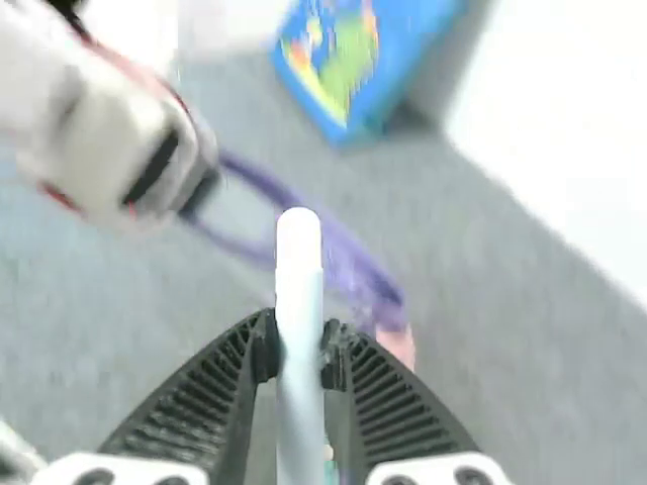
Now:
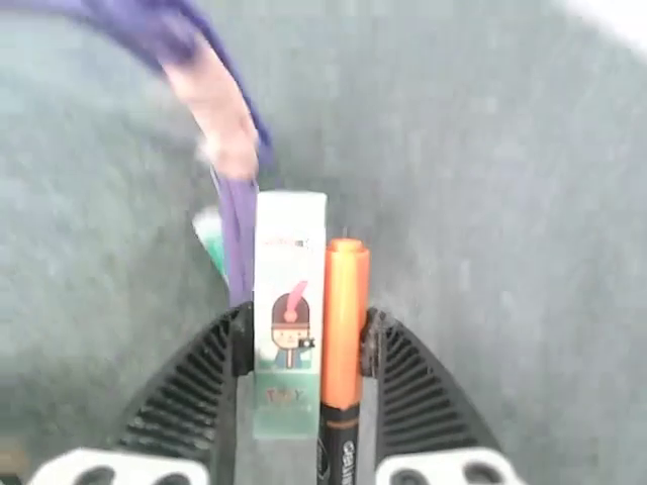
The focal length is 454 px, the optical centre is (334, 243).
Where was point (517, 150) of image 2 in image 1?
[575, 384]
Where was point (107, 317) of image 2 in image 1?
hidden
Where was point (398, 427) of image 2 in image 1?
on the gripper
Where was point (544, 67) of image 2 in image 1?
[606, 314]
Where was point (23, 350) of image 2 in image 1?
hidden
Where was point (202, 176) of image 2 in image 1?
hidden
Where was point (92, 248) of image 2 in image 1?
hidden
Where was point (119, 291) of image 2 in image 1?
hidden
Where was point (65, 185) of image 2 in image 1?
[195, 319]
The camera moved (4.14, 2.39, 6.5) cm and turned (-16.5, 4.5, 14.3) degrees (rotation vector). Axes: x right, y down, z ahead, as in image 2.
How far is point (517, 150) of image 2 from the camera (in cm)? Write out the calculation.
In image 1: (575, 384)
Lens distortion: small
Corrected for the turn = (575, 384) rotated by (16.5, -4.5, -14.3) degrees = (535, 193)
Parallax in y = 193 - 150 = 43 px
Pixels from centre = 193 - 243 = -50 px
Depth = (focal length * move down - pixels from centre * move ahead) / parallax = (454 * 2.39 - (-50) * 6.5) / 43 = (1085.06 - (-325)) / 43 = 1410.06 / 43 = 32.8 cm
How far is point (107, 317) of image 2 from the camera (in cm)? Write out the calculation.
In image 1: hidden, so can't triangulate
Depth ≈ 26.9 cm
